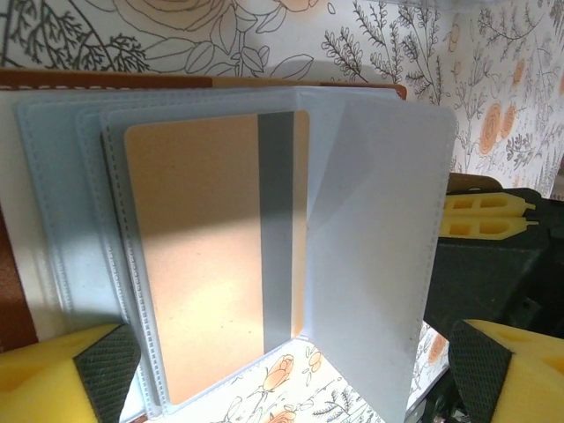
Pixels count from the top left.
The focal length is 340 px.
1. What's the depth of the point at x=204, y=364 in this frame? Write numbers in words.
Four inches
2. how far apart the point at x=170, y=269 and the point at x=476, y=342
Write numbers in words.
Three inches
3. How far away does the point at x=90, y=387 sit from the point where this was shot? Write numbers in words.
Three inches
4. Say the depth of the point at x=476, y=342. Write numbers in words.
Three inches
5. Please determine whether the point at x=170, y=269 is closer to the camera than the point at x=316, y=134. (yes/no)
Yes
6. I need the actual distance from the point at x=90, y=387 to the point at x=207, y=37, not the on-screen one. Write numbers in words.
Four inches
